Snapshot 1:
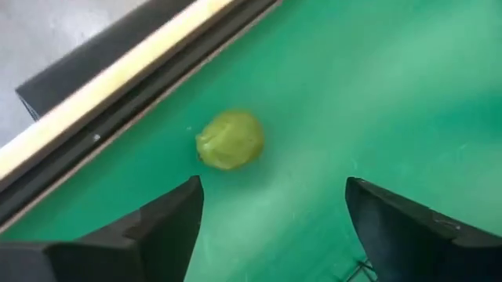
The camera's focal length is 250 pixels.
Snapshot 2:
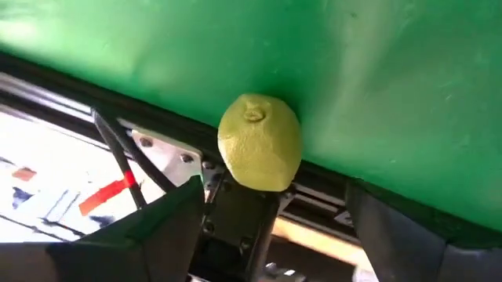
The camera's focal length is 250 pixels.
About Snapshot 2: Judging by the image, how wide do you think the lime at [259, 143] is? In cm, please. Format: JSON {"value_cm": 4.3}
